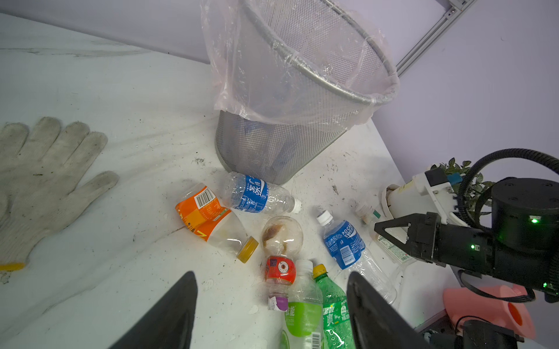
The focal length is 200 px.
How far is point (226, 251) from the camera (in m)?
0.330
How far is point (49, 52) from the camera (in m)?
0.387
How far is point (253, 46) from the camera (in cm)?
20.8
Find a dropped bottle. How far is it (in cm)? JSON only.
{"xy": [249, 194], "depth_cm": 35.1}
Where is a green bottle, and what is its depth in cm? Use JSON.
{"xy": [338, 335], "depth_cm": 32.3}
